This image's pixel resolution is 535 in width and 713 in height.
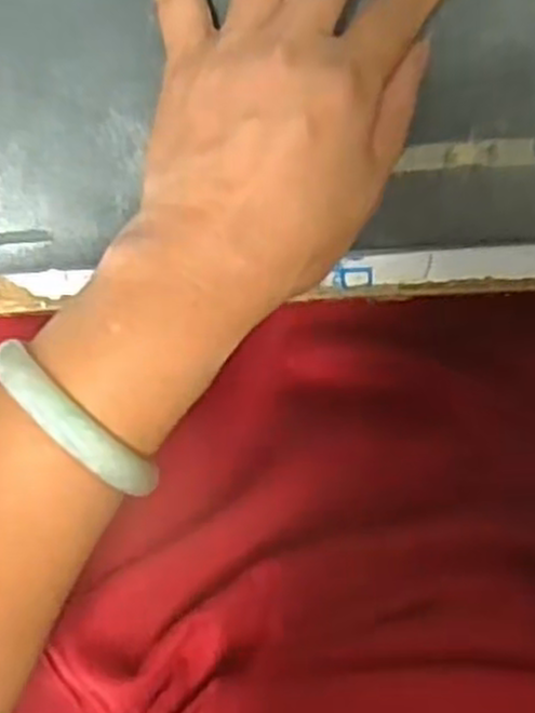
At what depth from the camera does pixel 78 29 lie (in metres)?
0.309

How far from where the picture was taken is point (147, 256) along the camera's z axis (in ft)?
0.908

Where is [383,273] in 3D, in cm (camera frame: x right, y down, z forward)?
(4.5, -3.2, 32.7)

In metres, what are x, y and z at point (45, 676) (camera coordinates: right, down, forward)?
(-0.091, 0.132, 0.341)

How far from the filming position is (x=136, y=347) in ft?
0.875

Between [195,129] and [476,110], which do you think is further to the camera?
[476,110]

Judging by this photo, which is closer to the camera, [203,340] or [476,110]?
[203,340]

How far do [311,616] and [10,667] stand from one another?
0.127 m

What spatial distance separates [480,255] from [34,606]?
207 millimetres

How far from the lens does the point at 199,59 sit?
283 mm

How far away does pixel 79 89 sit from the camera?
0.312 m

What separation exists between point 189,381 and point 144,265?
0.041m

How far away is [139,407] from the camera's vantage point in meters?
0.267

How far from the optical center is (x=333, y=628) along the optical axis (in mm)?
330

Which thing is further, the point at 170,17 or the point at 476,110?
the point at 476,110

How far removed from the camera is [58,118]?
31.1 cm

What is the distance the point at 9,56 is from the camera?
0.308 metres

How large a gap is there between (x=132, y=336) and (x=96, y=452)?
3.8 centimetres

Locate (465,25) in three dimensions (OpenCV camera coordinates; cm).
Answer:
(7.5, -12.5, 32.1)

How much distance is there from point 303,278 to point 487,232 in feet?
0.275

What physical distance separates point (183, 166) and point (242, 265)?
3.9cm
